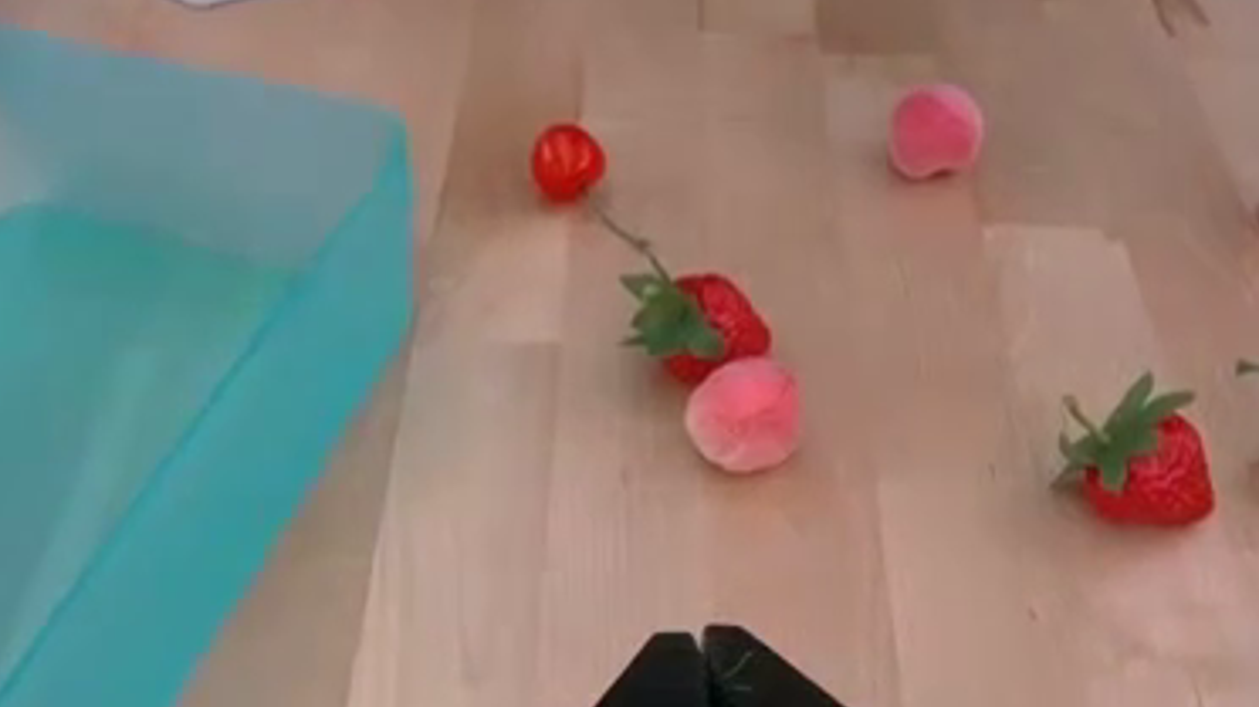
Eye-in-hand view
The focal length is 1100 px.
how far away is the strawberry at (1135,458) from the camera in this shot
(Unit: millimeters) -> approx. 290 millimetres
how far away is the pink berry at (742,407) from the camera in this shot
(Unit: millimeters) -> approx. 305 millimetres
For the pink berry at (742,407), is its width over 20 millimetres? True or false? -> true
